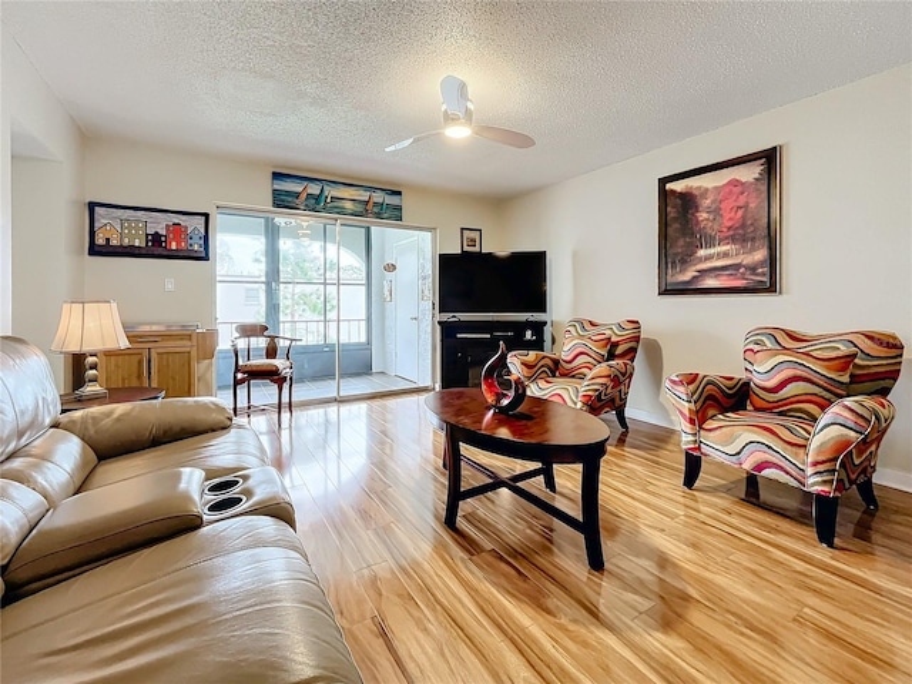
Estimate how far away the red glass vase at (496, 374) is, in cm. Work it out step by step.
Opposite edges: (500, 342), (508, 415)
Physical span ≈ 39.5 cm
Span in pixels = sqrt((508 - 500)^2 + (415 - 342)^2) = 73 px
Focal length ≈ 440 px
Depth = focal length * physical span / span in pixels = 440 * 39.5 / 73 = 238.1 cm
